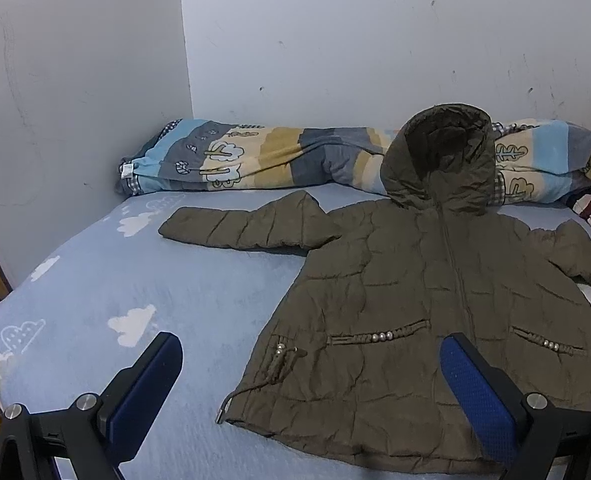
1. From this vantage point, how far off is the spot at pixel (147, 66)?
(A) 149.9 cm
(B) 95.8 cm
B
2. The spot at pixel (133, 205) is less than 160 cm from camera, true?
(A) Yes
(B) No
A
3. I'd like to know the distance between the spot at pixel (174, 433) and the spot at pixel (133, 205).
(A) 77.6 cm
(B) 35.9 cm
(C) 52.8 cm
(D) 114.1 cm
A
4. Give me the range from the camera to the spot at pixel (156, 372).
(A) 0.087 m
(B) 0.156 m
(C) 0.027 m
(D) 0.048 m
A
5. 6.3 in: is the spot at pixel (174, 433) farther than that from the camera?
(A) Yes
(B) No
A
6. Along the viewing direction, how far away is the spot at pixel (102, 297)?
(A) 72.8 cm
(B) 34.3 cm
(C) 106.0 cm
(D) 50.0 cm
D
